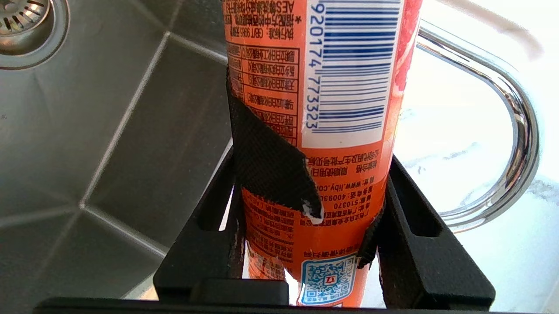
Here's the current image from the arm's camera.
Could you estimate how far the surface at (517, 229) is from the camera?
About 58.9 cm.

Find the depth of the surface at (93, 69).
Depth: 45.2 cm.

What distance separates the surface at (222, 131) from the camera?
Depth: 53.0 cm.

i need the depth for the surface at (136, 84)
The camera is 52.5 cm from the surface at (136, 84).

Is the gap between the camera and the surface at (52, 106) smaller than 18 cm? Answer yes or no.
no

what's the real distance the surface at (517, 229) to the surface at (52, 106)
About 88.1 cm apart.

